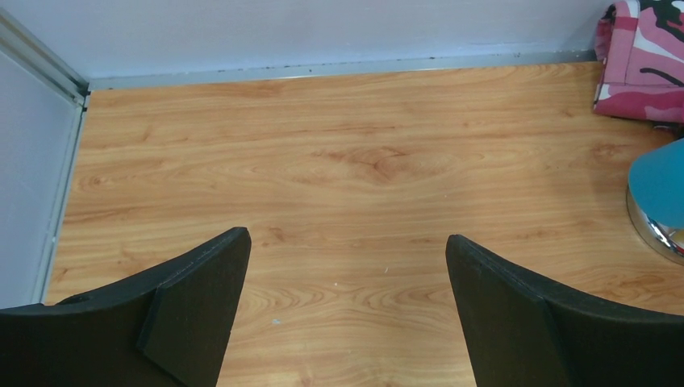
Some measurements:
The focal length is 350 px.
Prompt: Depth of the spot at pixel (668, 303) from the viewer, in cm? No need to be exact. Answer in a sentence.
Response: Judging by eye, the spot at pixel (668, 303) is 41 cm from the camera.

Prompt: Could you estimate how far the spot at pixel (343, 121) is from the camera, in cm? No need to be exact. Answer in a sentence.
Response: The distance from the camera to the spot at pixel (343, 121) is 50 cm.

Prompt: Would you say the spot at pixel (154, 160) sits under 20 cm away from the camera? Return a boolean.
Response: false

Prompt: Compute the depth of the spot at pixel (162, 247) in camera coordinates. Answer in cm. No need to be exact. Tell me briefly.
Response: The depth of the spot at pixel (162, 247) is 44 cm.

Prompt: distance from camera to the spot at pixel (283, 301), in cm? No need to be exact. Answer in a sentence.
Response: The photo places the spot at pixel (283, 301) at a depth of 42 cm.

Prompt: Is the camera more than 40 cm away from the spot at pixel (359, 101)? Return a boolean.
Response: true

